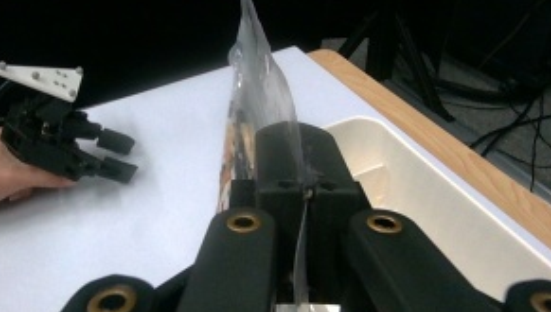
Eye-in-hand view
the spot at (476, 17) camera depth: 1.605 m
the spot at (294, 55) camera distance: 0.667 m
distance from camera to the spot at (76, 112): 0.452 m
camera proximity the spot at (63, 195) vs the spot at (207, 44): The spot at (63, 195)
distance from camera to the spot at (21, 241): 0.407 m
